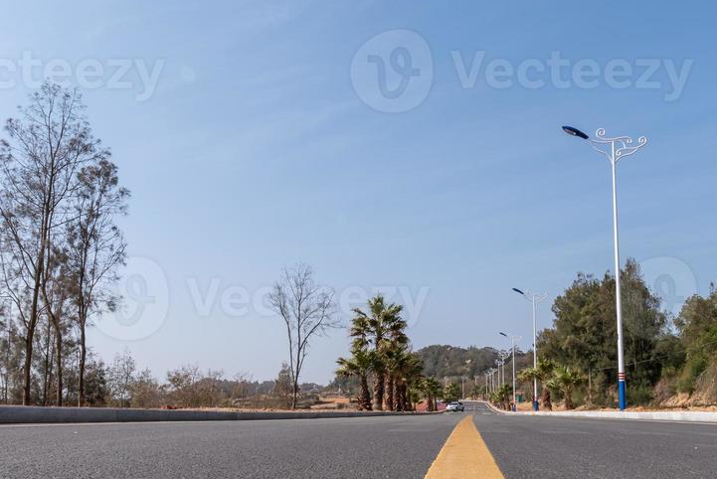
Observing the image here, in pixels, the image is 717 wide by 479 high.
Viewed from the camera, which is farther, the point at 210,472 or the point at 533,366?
the point at 533,366

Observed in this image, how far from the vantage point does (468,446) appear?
19.8ft

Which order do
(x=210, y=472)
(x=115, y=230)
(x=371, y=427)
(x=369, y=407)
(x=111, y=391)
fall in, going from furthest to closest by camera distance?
(x=369, y=407), (x=111, y=391), (x=115, y=230), (x=371, y=427), (x=210, y=472)

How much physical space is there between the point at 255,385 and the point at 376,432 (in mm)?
36651

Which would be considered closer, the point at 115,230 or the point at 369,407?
the point at 115,230

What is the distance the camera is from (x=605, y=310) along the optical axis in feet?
170

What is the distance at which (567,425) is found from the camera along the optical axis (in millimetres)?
11686

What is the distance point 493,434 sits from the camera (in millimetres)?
8632

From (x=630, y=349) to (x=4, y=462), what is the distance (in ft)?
158

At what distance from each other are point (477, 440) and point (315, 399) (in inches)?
2277

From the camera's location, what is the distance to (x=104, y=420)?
17758 millimetres

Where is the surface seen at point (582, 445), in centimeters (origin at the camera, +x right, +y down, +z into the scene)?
(215, 199, 571)

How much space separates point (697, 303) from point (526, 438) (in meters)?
37.8

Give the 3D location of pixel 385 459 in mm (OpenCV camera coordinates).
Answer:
(197, 1565, 4369)

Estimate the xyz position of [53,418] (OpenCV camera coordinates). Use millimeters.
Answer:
(-7324, 4531, 16580)

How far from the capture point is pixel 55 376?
34097 mm

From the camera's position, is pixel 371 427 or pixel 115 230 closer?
pixel 371 427

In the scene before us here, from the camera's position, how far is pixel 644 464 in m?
3.81

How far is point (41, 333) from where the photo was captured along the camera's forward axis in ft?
103

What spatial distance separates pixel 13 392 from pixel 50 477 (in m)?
35.2

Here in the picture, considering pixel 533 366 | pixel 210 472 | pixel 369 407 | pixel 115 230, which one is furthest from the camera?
pixel 533 366

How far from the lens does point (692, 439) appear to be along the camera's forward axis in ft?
20.6

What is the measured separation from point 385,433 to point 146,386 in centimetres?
2793
